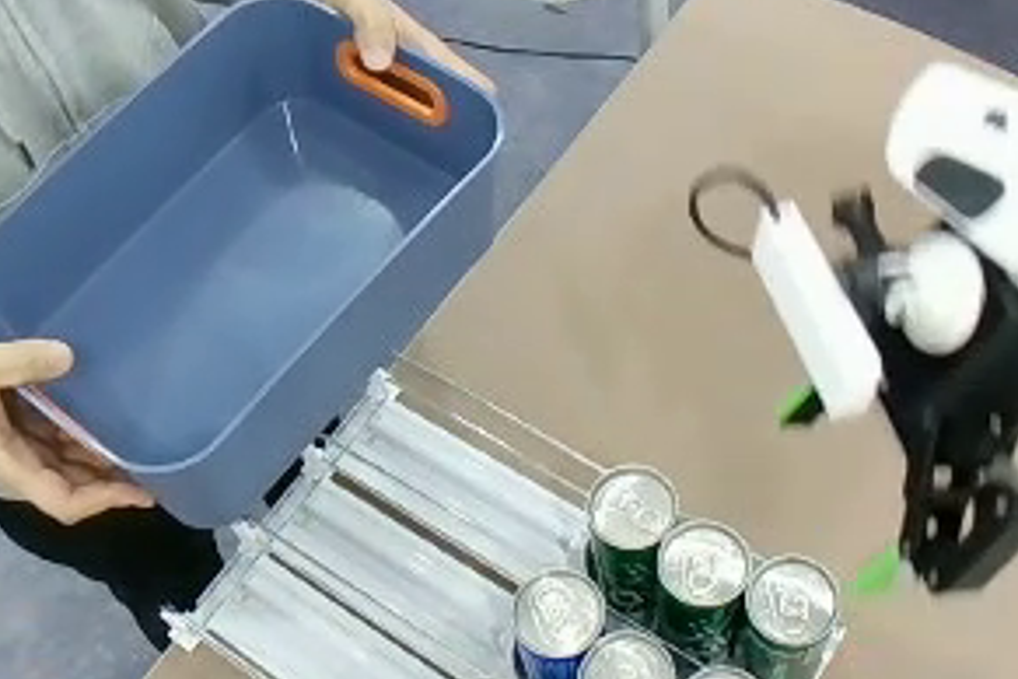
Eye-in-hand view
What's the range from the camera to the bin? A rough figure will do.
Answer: 75 centimeters
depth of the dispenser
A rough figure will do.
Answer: 87 centimeters
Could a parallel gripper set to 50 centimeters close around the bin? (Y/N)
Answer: Y
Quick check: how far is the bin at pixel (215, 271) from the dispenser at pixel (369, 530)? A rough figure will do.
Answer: 22 centimeters
